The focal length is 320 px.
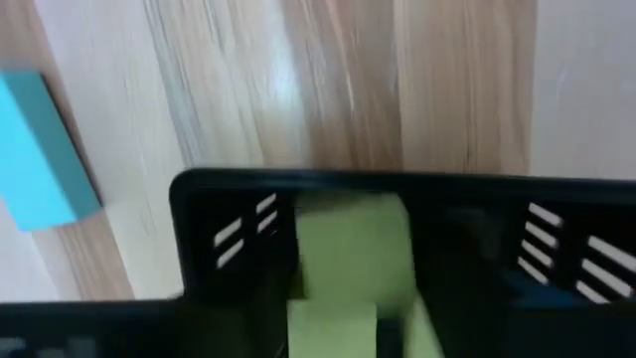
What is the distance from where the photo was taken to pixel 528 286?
6.3 centimetres

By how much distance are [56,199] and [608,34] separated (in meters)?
0.206

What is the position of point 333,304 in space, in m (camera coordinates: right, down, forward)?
(0.004, 0.036, 0.094)

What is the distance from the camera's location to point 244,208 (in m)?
0.088

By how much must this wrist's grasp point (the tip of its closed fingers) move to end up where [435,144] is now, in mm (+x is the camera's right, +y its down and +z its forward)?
(32, -33, 7)

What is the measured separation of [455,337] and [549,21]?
10.0 cm

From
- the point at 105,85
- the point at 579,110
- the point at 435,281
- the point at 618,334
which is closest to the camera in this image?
the point at 618,334

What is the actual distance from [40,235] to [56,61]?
85mm

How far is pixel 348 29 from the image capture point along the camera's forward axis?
0.110 m

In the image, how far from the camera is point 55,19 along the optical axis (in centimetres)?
12.3

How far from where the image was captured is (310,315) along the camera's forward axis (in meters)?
0.096

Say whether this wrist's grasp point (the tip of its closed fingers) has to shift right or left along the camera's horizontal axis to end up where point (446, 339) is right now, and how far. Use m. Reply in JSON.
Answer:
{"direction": "right", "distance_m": 0.021}

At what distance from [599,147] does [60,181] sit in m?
0.202

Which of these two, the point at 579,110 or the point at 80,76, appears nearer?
the point at 579,110

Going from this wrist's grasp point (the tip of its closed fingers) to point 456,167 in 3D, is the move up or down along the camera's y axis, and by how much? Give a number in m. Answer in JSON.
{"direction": "up", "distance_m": 0.024}

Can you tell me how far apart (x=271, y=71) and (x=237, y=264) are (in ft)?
0.240

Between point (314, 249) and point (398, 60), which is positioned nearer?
point (314, 249)

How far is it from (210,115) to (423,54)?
0.082 metres

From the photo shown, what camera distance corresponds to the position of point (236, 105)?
123 millimetres

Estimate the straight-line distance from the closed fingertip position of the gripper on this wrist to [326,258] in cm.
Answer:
2.3

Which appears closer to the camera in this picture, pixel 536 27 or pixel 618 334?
pixel 618 334

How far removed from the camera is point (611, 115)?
0.106 meters

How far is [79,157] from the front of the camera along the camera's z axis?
0.457 ft

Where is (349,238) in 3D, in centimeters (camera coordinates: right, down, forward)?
(0.8, 1.5, 8.6)

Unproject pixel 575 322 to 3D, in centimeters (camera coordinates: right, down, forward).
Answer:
(3.4, 1.9, 4.3)

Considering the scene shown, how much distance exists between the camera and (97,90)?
129mm

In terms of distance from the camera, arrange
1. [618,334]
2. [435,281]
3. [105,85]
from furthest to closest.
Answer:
[105,85]
[435,281]
[618,334]
